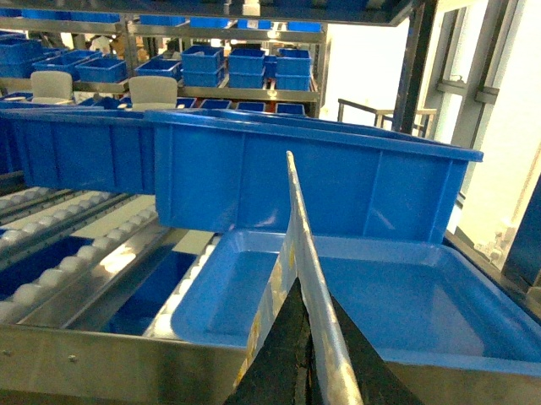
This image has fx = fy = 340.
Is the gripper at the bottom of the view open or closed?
The gripper looks closed.
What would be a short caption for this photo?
Gripper facing blue containers on conveyor
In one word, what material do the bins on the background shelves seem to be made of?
Plastic
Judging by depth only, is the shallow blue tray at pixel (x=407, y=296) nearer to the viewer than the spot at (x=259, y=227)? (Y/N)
Y
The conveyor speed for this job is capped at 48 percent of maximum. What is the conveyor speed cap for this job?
48 percent of maximum
